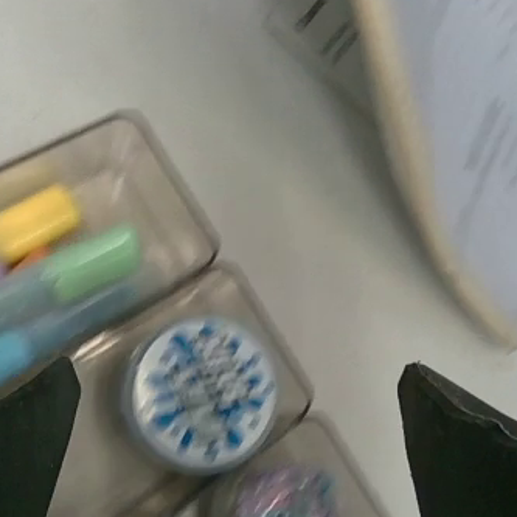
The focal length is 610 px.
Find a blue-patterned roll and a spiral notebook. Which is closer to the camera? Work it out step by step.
Blue-patterned roll: at (204, 390), depth ≈ 24.5 cm
Spiral notebook: at (494, 129), depth ≈ 38.7 cm
Compare the depths: 24.5 < 38.7
Answer: blue-patterned roll
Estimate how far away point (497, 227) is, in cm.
38.7
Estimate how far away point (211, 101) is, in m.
0.34
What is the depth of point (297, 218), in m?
0.35
